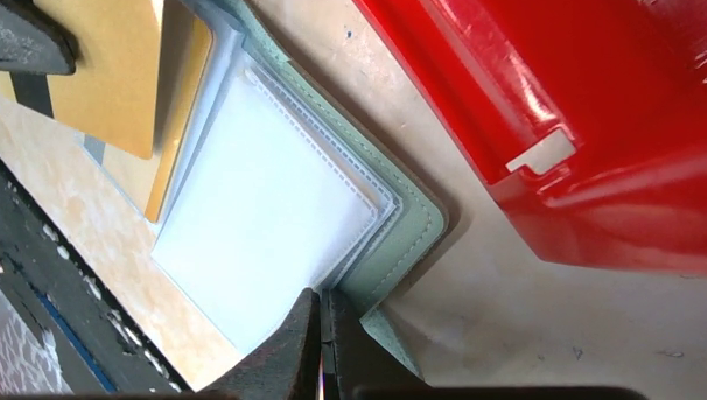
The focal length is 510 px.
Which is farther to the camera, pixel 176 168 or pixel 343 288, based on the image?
pixel 176 168

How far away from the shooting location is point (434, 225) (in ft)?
0.394

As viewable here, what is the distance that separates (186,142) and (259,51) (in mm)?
47

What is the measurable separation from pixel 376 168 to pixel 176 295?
13.2cm

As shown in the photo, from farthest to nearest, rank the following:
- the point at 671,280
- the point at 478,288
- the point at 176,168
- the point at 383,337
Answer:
the point at 176,168
the point at 383,337
the point at 478,288
the point at 671,280

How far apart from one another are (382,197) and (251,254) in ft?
0.194

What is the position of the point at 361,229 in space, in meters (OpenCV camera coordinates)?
(0.002, 0.008, 0.133)

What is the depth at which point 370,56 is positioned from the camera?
0.122m

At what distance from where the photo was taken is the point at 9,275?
1.119ft

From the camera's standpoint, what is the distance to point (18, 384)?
42.9 centimetres

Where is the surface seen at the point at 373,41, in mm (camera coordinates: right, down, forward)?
(5, -37, 121)

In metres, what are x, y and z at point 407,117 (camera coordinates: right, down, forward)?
(0.013, -0.019, 0.121)

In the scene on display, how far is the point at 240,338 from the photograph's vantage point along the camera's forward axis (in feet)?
0.611

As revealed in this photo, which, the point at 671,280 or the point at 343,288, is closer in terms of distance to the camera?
the point at 671,280

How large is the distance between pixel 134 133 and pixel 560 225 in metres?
0.136

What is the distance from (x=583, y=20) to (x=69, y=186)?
25.2 cm

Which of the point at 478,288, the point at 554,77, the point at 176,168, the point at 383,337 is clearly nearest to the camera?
the point at 554,77

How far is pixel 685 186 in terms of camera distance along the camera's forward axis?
6.3 centimetres

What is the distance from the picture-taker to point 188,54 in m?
0.153

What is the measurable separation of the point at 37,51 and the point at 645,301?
0.162 m

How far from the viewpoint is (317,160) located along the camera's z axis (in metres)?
0.135

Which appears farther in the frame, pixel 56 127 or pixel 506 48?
pixel 56 127

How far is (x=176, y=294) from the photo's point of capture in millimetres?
216
